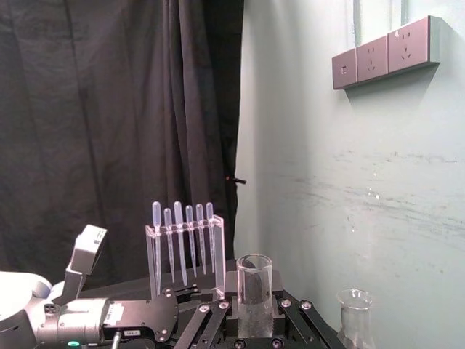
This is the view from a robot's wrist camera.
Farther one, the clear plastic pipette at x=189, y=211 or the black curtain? The black curtain.
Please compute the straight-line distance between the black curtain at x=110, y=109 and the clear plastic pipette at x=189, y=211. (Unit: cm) Around 76.5 centimeters.
